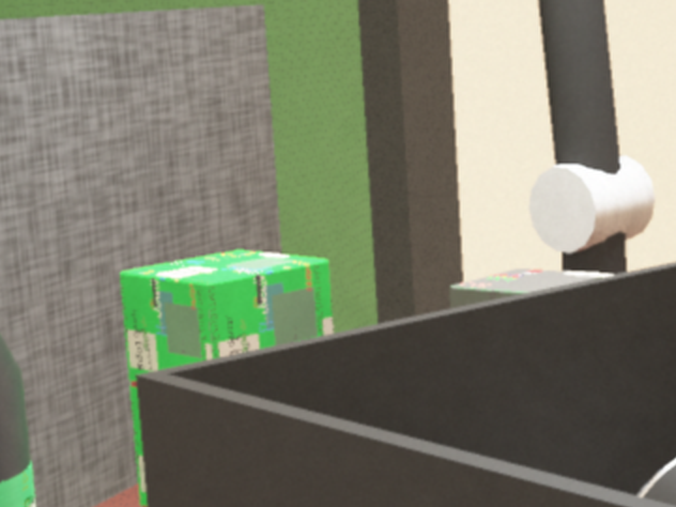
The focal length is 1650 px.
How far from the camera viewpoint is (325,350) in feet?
1.595

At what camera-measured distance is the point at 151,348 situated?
725 mm

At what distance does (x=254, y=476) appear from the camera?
413 millimetres

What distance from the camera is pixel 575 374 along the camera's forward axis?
55.0cm

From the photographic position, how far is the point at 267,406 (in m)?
0.408

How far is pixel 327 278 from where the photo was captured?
731mm
